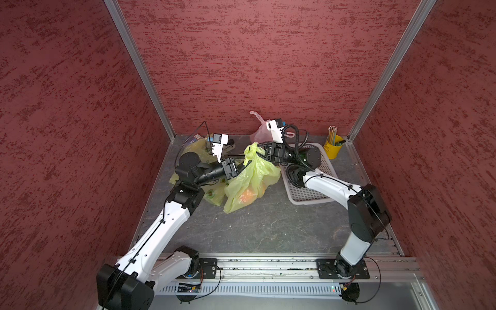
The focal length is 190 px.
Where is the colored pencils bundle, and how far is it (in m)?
(332, 130), 1.024 m
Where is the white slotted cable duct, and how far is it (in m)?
(170, 288), 0.716 m
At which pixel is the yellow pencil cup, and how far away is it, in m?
(333, 152), 1.071 m
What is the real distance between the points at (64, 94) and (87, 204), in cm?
35.7
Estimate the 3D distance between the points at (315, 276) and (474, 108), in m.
0.78
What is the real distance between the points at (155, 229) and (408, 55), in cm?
116.9
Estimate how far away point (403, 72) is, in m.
0.85
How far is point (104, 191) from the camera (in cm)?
70.3
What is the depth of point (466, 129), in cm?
59.4
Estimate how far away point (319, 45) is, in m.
0.83
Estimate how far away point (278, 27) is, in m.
0.78
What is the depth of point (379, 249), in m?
0.82
